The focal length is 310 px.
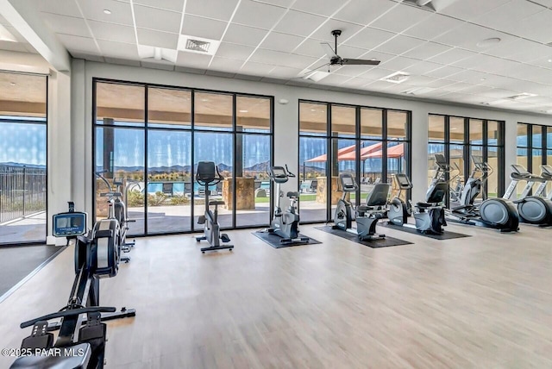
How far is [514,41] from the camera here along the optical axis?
531 cm

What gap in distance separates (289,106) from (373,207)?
3.38m

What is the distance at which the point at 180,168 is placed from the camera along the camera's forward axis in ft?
23.4

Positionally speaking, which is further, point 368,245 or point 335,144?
point 335,144

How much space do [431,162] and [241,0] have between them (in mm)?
8064

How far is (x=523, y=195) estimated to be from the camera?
28.1 ft

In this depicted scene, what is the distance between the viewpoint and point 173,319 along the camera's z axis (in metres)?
2.89

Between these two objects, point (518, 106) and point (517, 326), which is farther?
point (518, 106)

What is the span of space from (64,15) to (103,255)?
4190 millimetres

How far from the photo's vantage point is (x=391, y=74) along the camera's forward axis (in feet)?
23.5

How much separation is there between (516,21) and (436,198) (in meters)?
3.49

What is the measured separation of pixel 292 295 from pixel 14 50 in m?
6.41

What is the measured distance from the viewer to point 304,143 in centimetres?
834

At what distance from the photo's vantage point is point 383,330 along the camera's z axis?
2.65 metres

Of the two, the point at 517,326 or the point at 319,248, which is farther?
the point at 319,248

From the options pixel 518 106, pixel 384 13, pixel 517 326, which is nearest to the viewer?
pixel 517 326

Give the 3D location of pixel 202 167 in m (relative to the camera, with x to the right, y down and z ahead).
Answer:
(-1.38, -0.32, 5.74)

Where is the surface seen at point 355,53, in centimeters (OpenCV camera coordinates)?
(155, -253, 594)

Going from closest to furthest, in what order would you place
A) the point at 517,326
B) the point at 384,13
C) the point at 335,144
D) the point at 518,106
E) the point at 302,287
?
the point at 517,326 → the point at 302,287 → the point at 384,13 → the point at 335,144 → the point at 518,106

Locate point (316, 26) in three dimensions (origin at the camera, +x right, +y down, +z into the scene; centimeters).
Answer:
(65, -249, 483)

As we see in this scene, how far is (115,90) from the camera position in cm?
666

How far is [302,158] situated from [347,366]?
647 centimetres

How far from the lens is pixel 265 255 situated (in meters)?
5.14
